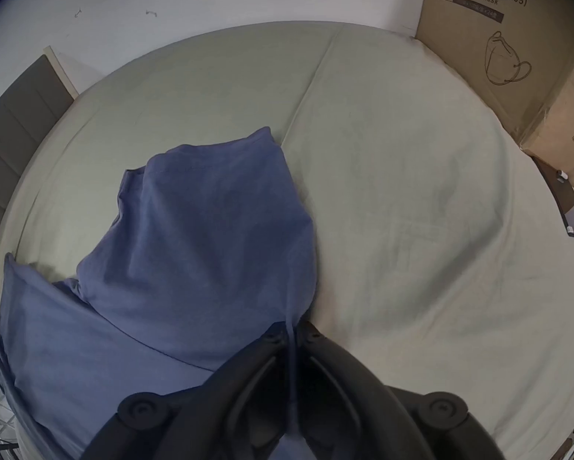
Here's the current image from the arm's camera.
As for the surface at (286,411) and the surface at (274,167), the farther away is the surface at (274,167).
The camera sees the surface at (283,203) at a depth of 14.8 centimeters.
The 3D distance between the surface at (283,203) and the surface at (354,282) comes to 7.2 centimeters.
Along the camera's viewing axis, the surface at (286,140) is 18.2 centimeters out.
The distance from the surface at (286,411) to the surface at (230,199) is 13.9 centimeters.
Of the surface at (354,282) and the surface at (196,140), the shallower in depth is the surface at (354,282).
